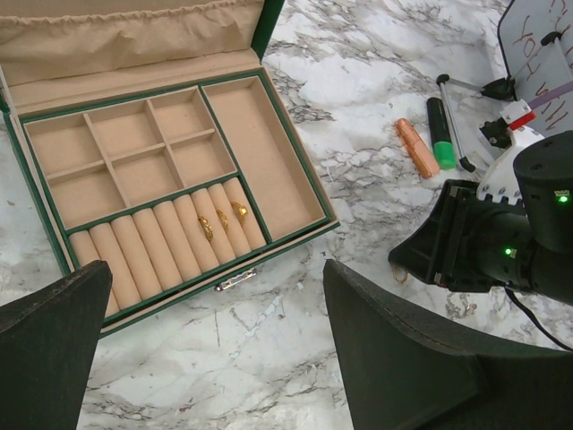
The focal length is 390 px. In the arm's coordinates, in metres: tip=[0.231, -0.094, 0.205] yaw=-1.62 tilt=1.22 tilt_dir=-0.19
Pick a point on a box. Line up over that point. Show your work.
Box: at (176, 188)
Spot straight below the gripper: (151, 305)
Gap right in the picture: about 0.018 m
Gap up in the picture: about 0.097 m
Picture right, in the arm's axes = (cos(yaw), sin(yaw)) = (cos(-1.62), sin(-1.62)) = (-0.049, -0.999)
Picture up, in the arm's axes = (-sin(yaw), cos(yaw)) = (0.999, -0.049)
Move = gap right * picture right + gap up * picture up = 0.018 * (-0.049, -0.999) + 0.097 * (0.999, -0.049) = (0.096, -0.023) m
Target = tip + move = (0.231, -0.094) + (0.096, -0.023) = (0.327, -0.117) m
Length of the move = sqrt(0.096^2 + (-0.023)^2) = 0.099 m
Lined up before moving (within 0.02 m)? 0.099 >= 0.02, so no
